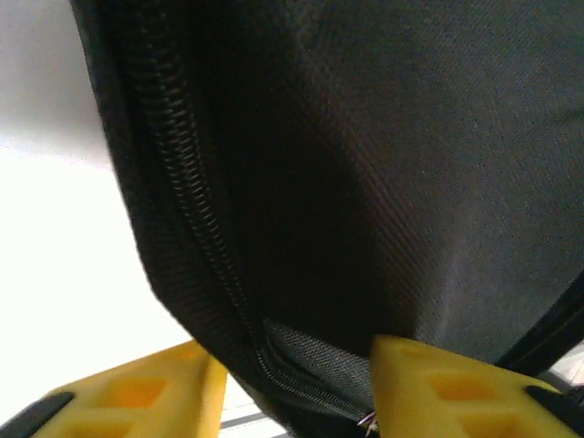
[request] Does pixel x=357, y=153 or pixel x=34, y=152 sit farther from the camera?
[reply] Pixel x=34, y=152 is more distant.
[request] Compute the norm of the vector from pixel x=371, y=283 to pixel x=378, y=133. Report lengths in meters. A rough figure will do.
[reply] I'd say 0.04 meters.
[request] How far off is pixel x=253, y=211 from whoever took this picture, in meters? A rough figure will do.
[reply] That's 0.08 meters.
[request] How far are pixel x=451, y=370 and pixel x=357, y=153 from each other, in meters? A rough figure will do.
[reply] Looks like 0.05 meters.
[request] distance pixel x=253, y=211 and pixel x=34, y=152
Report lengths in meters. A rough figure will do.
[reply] Around 0.10 meters.
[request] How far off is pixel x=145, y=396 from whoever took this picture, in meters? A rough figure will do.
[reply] Estimated at 0.07 meters.
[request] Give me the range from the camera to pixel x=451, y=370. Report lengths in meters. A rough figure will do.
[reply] Close to 0.07 meters.
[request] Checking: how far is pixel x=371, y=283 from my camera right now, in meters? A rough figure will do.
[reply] I'd estimate 0.09 meters.
